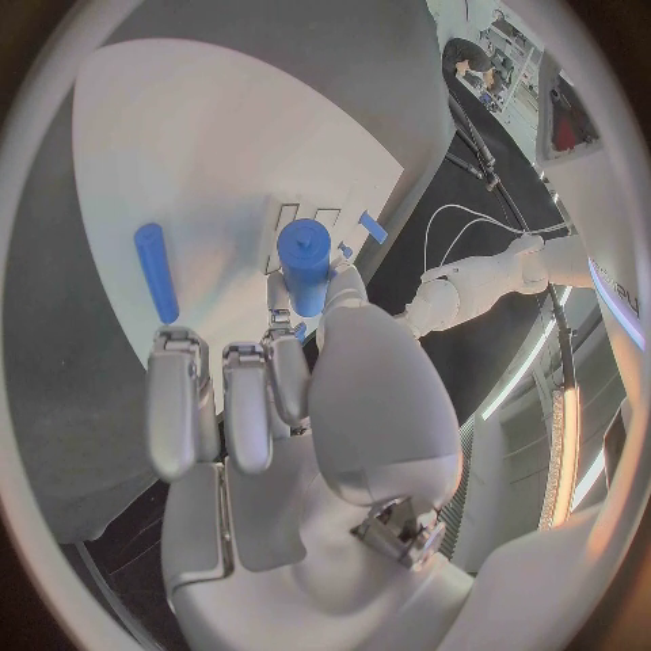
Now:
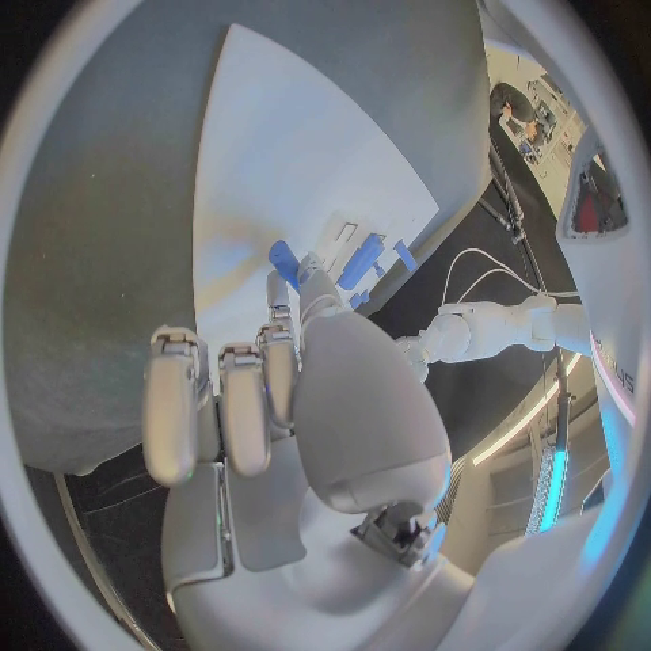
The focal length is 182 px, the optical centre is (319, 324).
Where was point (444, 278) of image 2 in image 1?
[422, 243]
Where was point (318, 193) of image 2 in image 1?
[235, 178]
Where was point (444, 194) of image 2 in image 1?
[405, 151]
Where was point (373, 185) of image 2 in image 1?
[310, 151]
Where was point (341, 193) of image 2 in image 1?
[267, 170]
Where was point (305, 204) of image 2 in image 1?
[223, 196]
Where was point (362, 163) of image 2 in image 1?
[286, 126]
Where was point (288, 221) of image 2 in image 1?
[207, 224]
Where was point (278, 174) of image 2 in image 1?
[173, 172]
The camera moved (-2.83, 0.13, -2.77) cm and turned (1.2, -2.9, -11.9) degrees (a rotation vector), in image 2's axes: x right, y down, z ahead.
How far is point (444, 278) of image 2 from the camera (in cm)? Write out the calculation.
Match in image 1: (422, 243)
Lens distortion: too large to triangulate
Estimated depth ≈ 66.9 cm
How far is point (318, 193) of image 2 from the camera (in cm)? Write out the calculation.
Match in image 1: (235, 178)
Lens distortion: too large to triangulate
Estimated depth ≈ 11.6 cm
